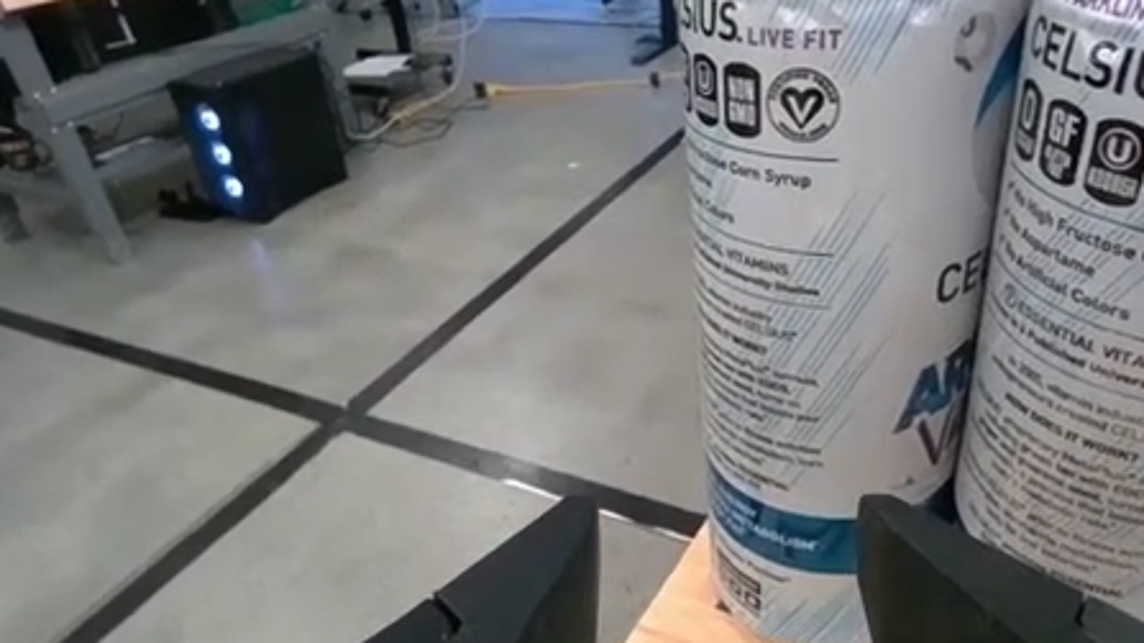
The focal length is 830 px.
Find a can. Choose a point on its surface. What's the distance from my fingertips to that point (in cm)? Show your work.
Where the fingertips would meet: at (725, 531), depth: about 11.0 cm
Can: at (850, 19), depth: about 11.3 cm
Ahead = object depth - fingertip depth = 11.3 - 11.0 = 0.3 cm
Right of the fingertips: about 1.8 cm
Down from the fingertips: about -6.9 cm
Straight-line distance = sqrt(ahead^2 + right^2 + down^2) = sqrt(0.3^2 + 1.8^2 + (-6.9)^2) = 7.1 cm
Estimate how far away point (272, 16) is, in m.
3.03
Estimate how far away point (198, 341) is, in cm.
219.2
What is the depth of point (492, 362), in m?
2.01
